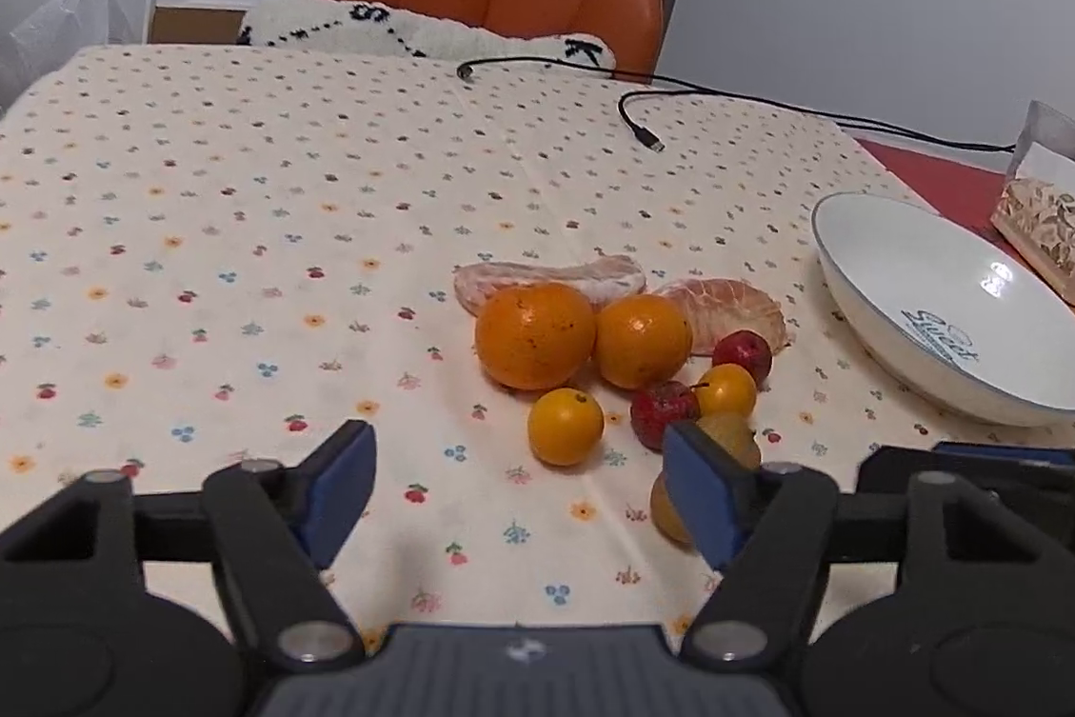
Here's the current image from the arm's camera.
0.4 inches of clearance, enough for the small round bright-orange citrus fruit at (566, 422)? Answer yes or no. No.
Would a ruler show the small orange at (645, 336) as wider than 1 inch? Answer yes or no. Yes.
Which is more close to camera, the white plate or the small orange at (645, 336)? The small orange.
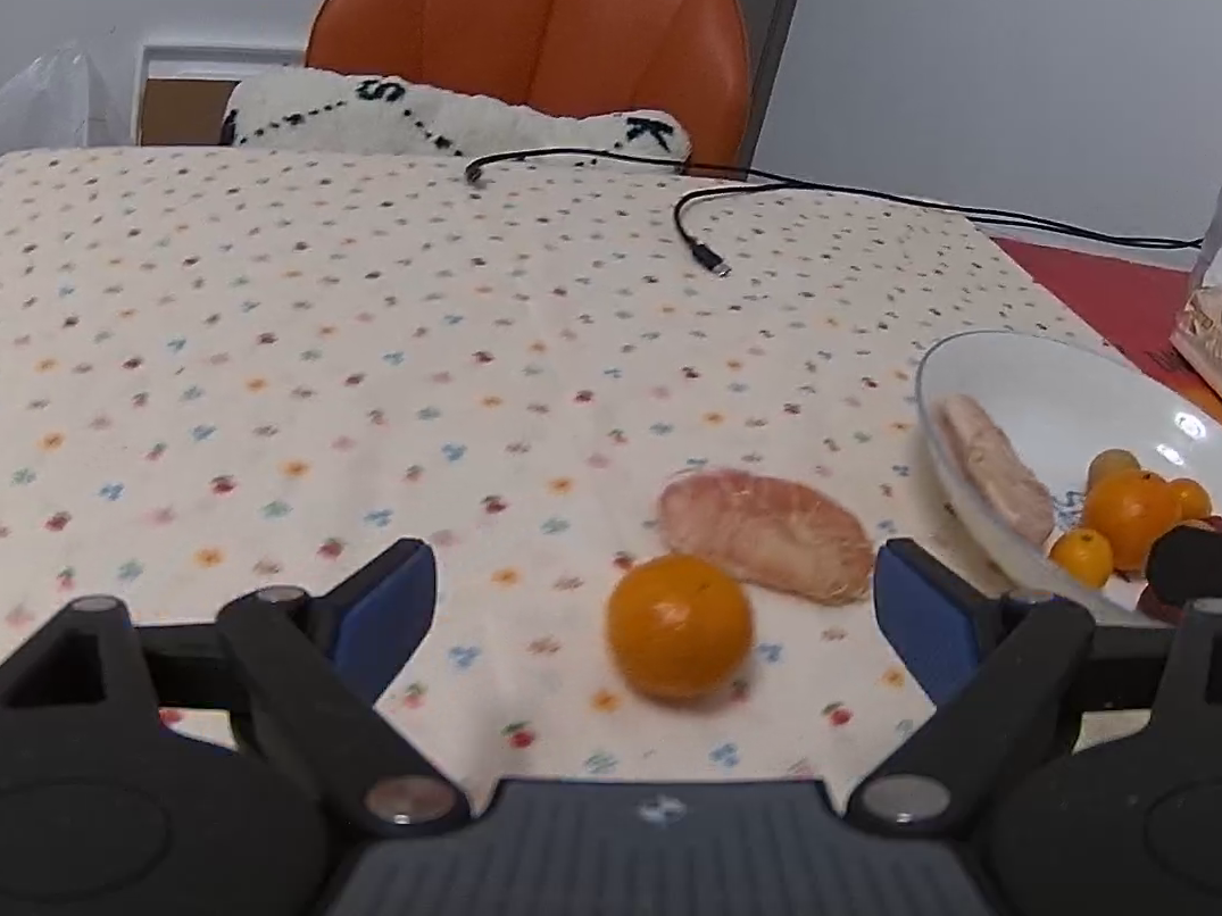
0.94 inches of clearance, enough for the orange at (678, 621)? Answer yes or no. No.
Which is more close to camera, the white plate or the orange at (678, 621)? The orange.
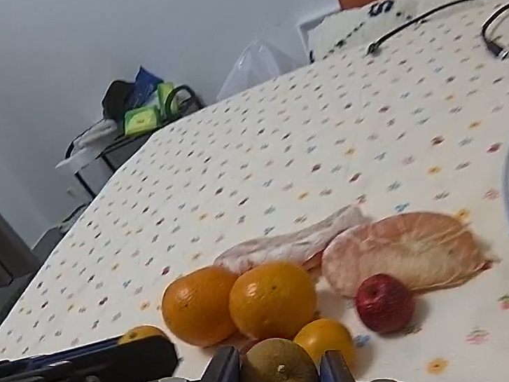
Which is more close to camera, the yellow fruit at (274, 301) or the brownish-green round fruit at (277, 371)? The brownish-green round fruit.
